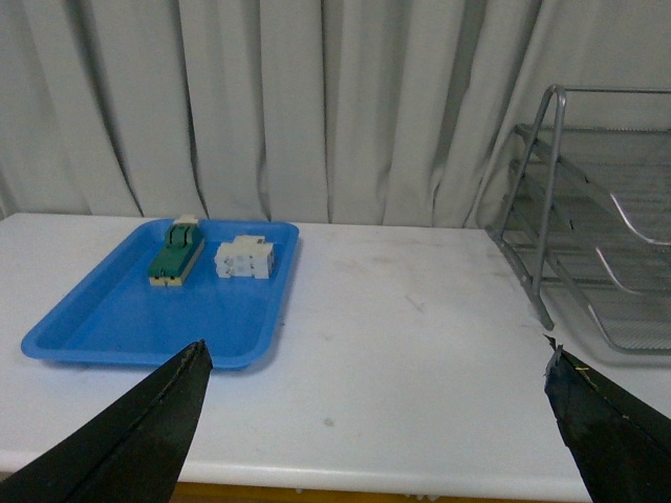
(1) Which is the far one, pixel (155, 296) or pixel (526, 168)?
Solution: Pixel (526, 168).
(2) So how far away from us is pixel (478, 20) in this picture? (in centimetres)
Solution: 56.7 centimeters.
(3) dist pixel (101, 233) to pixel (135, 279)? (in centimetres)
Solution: 17.6 centimeters.
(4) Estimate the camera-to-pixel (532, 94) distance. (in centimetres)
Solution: 60.8 centimeters.
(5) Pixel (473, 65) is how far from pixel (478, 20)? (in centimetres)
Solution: 5.6 centimeters.
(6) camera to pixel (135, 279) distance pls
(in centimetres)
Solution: 59.6 centimeters.
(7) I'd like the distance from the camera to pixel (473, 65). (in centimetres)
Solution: 58.9 centimeters.
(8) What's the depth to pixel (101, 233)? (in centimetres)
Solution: 71.0 centimeters.
